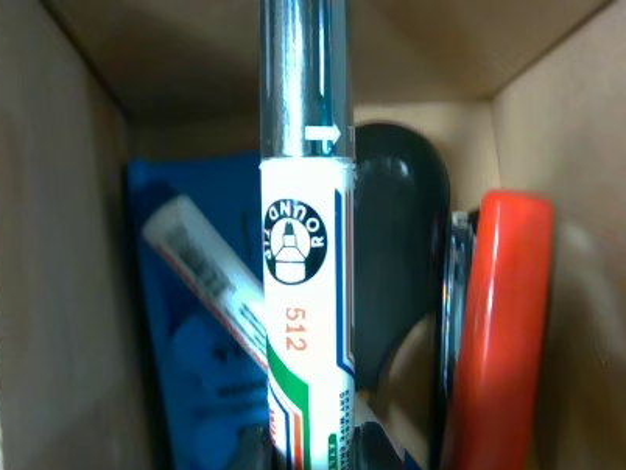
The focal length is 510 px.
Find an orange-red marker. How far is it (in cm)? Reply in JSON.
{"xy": [499, 343], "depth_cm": 14.7}
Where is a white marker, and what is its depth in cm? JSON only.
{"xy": [304, 326], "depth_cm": 7.5}
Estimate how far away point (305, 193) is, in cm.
7.3
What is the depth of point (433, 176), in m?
0.16
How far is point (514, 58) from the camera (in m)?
0.15
